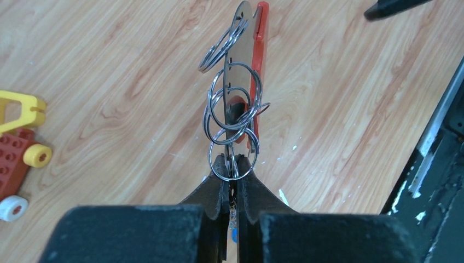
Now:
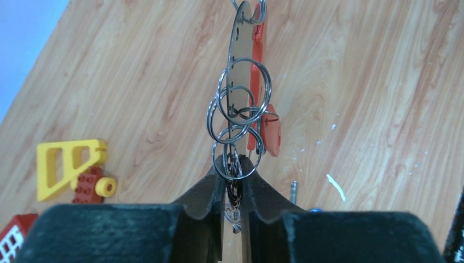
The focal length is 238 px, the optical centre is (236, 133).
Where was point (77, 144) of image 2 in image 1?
[3, 95]
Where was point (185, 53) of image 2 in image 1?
[166, 30]
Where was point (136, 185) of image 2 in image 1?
[78, 160]
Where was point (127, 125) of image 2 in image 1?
[78, 90]
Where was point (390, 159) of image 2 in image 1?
[332, 186]
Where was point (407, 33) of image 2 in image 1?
[369, 83]
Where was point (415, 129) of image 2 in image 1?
[356, 166]
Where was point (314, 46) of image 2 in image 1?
[294, 69]
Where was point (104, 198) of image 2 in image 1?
[31, 168]
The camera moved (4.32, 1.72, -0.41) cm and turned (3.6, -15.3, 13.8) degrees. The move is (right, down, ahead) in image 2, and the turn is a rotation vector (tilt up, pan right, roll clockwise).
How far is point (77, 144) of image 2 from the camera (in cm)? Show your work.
Same point in image 1: (3, 95)
Lens distortion: small
Without the rotation = (3, 95) rotated by (-3.6, 15.3, -13.8) degrees = (103, 155)
Shift in x = 103 - 77 = 26 px
Pixels from centre = 103 - 236 = -133 px
Depth = (focal length · move right - pixels from centre · move ahead) / shift = (238 · 4.32 - (-133) · (-0.41)) / 26 = (1028.16 - 54.53) / 26 = 973.63 / 26 = 37.4 cm
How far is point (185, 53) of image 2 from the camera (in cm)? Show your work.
Same point in image 1: (166, 30)
Lens distortion: small
Without the rotation = (166, 30) rotated by (-3.6, 15.3, -13.8) degrees = (213, 63)
Shift in x = 213 - 185 = 28 px
Pixels from centre = 213 - 236 = -23 px
Depth = (focal length · move right - pixels from centre · move ahead) / shift = (238 · 4.32 - (-23) · (-0.41)) / 28 = (1028.16 - 9.43) / 28 = 1018.73 / 28 = 36.4 cm
